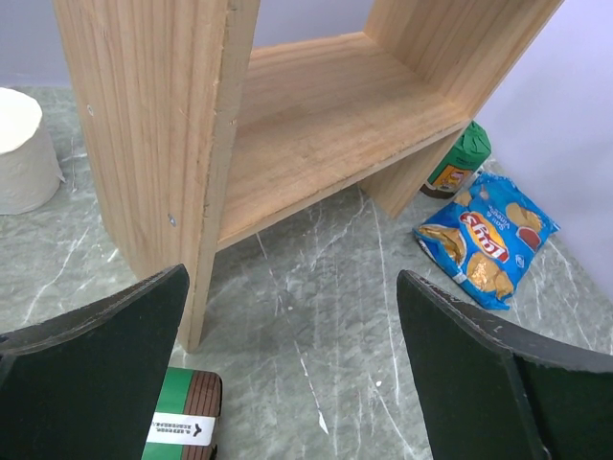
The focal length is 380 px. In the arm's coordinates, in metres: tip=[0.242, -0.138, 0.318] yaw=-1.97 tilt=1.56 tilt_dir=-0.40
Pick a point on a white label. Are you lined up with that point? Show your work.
White label: pixel (170, 428)
Going straight down, the gripper lands at: (222, 407)
Gap right in the image: about -0.037 m
Gap up in the image: about -0.022 m
Image right, in the arm's axes = (cos(yaw), sin(yaw)) = (cos(-1.97), sin(-1.97)) = (-0.389, -0.921)
Image up, in the arm's axes = (-sin(yaw), cos(yaw)) = (0.921, -0.389)
Move = gap right * image right + gap up * image up = -0.037 * (-0.389, -0.921) + (-0.022) * (0.921, -0.389) = (-0.006, 0.043) m
Target = tip + move = (0.242, -0.138) + (-0.006, 0.043) = (0.236, -0.095) m
Distance to move = sqrt((-0.006)^2 + 0.043^2) = 0.043 m
Lined up (within 0.02 m)? 0.043 >= 0.02, so no
